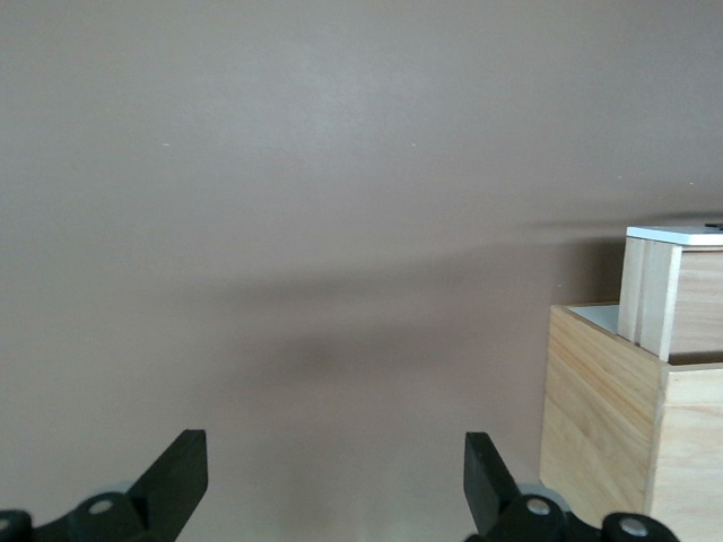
Only counting the approach direction, the box @ <671, 294> is forward of the fingertip plane by twenty-two centimetres.
In this image, the box @ <671, 294> sits on the gripper's right.
The up/down offset of the box @ <671, 294> from the tool axis, in the tool frame, is three centimetres up.
